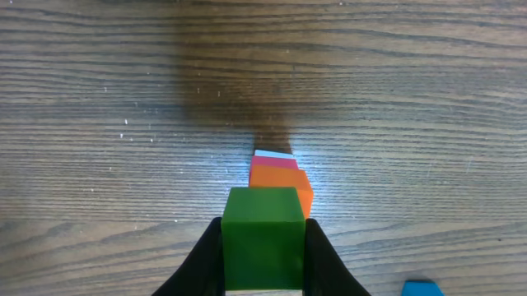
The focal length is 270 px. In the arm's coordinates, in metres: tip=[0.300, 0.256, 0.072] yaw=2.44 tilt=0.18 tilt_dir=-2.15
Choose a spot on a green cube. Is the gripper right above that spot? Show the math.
Green cube: pixel (264, 220)
Spot straight below the gripper: (263, 233)
Offset right in the image ≈ 0.000 m
Offset up in the image ≈ 0.012 m
Image right, in the arm's axes = (cos(yaw), sin(yaw)) = (cos(2.44), sin(2.44)) = (-0.764, 0.645)
Image up, in the arm's axes = (-sin(yaw), cos(yaw)) = (-0.645, -0.764)
Move = offset right · image right + offset up · image up = 0.000 · (-0.764, 0.645) + 0.012 · (-0.645, -0.764) = (-0.008, -0.009) m
Target = tip + move = (0.300, 0.256) + (-0.008, -0.009) = (0.292, 0.247) m
Length of the move = √((-0.008)² + (-0.009)²) = 0.012 m
Lined up (within 0.02 m)? 0.012 < 0.02, so yes
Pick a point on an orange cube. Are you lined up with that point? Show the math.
Orange cube: pixel (268, 176)
Spot straight below the gripper: (263, 233)
Offset right in the image ≈ 0.001 m
Offset up in the image ≈ 0.007 m
Image right, in the arm's axes = (cos(yaw), sin(yaw)) = (cos(2.44), sin(2.44)) = (-0.764, 0.645)
Image up, in the arm's axes = (-sin(yaw), cos(yaw)) = (-0.645, -0.764)
Move = offset right · image right + offset up · image up = 0.001 · (-0.764, 0.645) + 0.007 · (-0.645, -0.764) = (-0.005, -0.005) m
Target = tip + move = (0.300, 0.256) + (-0.005, -0.005) = (0.295, 0.251) m
Length of the move = √((-0.005)² + (-0.005)²) = 0.007 m
Lined up (within 0.02 m)? 0.007 < 0.02, so yes
